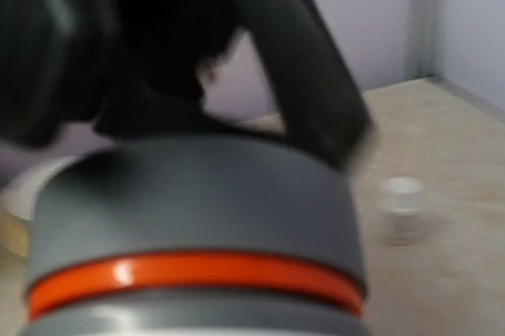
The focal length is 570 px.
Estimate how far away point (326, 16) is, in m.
0.788
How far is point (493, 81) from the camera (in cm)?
75.9
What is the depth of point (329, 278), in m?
0.064
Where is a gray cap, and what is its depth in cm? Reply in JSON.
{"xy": [187, 193], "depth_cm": 6.2}
